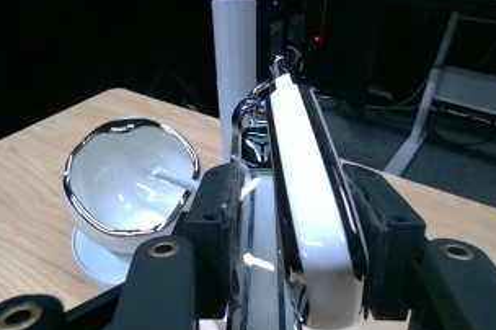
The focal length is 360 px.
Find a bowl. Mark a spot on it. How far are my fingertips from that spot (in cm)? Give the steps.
Where the fingertips would meet: at (288, 201), depth ≈ 11.2 cm
Bowl: at (124, 203), depth ≈ 38.1 cm
Ahead = object depth - fingertip depth = 38.1 - 11.2 = 26.9 cm
Right of the fingertips ≈ -15.5 cm
Down from the fingertips ≈ 1.8 cm
Straight-line distance = sqrt(ahead^2 + right^2 + down^2) = sqrt(26.9^2 + (-15.5)^2 + 1.8^2) = 31.1 cm
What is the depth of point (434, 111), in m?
1.871
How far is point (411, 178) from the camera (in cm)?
149.1
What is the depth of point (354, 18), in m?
1.570
